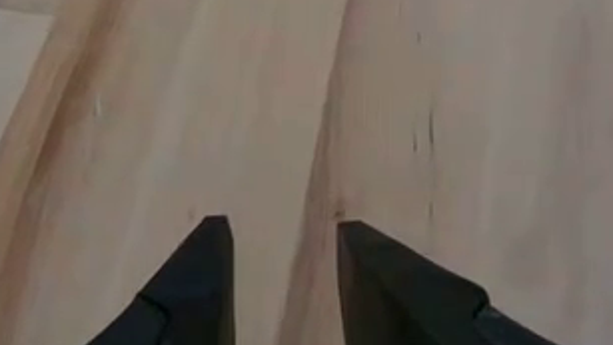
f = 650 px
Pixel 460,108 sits one hundred ninety-two millimetres from the camera.
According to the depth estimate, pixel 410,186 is one hundred eighty-two millimetres from the camera.
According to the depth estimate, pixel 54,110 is one hundred ninety-two millimetres from the camera.
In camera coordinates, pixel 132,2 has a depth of two hundred eight millimetres.
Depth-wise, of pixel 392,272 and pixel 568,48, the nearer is pixel 392,272.
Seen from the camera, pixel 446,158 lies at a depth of one hundred eighty-five millimetres.
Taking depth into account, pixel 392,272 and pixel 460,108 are one hundred fourteen millimetres apart.
